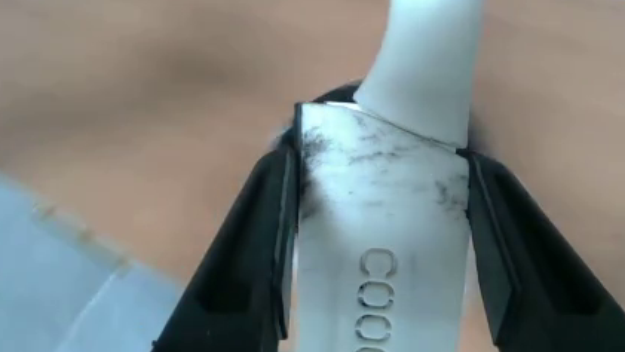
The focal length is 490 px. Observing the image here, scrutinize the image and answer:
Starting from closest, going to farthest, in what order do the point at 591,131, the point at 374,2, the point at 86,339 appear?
the point at 591,131 < the point at 374,2 < the point at 86,339

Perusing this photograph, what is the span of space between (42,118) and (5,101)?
0.351 ft

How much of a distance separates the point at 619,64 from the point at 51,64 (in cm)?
88.9

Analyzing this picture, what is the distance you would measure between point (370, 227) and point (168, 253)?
473 mm

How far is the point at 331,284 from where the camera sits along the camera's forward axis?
0.16 metres

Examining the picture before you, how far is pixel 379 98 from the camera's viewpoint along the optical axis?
147 millimetres

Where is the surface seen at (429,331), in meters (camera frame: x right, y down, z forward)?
(0.039, 0.051, 0.156)

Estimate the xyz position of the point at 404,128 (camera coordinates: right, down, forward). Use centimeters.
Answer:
(2.9, -1.5, 14.9)

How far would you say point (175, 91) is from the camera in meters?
0.75

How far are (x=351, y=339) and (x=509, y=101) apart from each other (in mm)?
512

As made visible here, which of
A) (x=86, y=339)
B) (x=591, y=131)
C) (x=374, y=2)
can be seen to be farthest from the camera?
(x=86, y=339)

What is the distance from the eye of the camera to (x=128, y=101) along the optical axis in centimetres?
75.8

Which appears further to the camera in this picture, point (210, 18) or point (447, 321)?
point (210, 18)

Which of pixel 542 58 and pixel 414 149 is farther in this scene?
pixel 542 58

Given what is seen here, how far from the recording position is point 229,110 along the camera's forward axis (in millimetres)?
693

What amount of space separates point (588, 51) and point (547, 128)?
0.14m

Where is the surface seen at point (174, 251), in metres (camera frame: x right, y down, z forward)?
(-0.161, 0.089, 0.579)

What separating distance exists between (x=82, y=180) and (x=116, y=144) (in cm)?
6.7

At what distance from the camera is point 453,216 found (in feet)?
0.49

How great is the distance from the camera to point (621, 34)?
60.9 cm

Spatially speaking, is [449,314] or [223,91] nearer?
[449,314]

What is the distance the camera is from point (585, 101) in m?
0.56

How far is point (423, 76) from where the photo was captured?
0.14 meters
